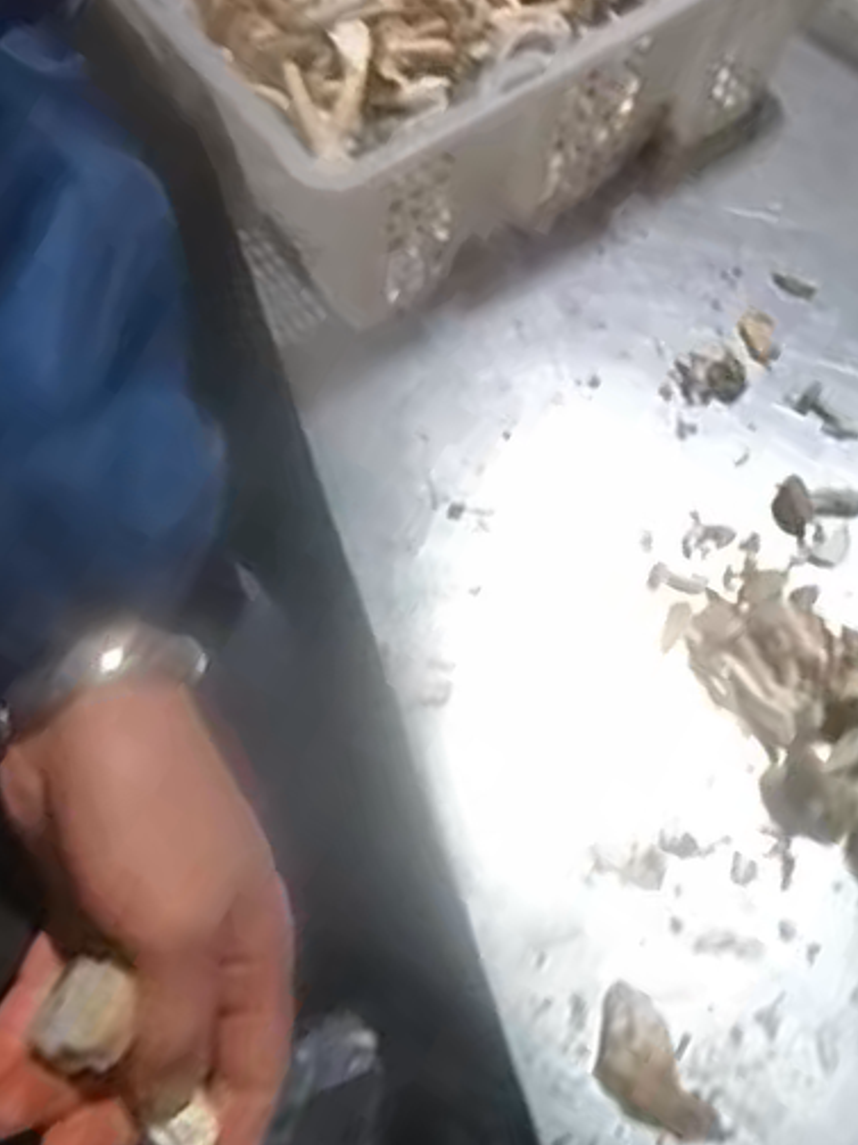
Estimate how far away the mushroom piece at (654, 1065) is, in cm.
55.5
